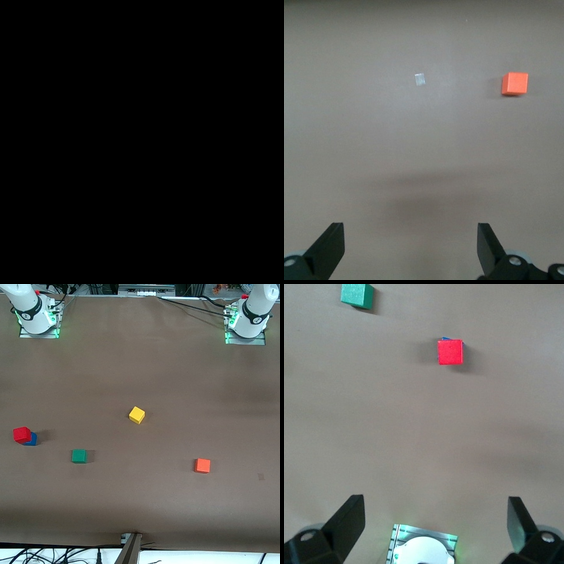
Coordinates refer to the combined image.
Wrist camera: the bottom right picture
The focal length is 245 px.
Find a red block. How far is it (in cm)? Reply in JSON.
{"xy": [450, 352], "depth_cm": 50.4}
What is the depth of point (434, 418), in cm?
63.5
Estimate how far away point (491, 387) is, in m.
0.614
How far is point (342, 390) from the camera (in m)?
0.613
